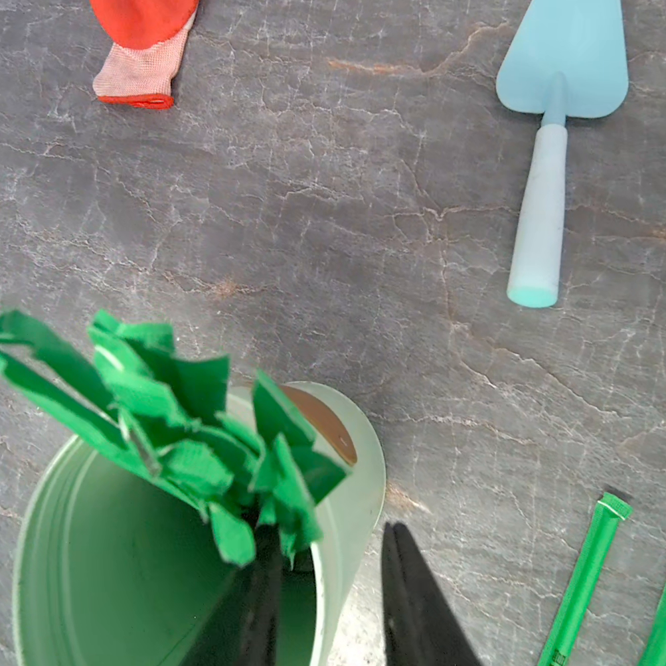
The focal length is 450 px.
Question: From the camera's view, does the gripper sit left or right of the light blue trowel at (564,71)?
Answer: left

Question: Down or up — which way should the gripper shift in the frame to approach the light blue trowel at (564,71)?
Answer: up

Question: moving the gripper 40 cm forward: do the fingertips end up past the light blue trowel at (564,71)? True or false?
Answer: true

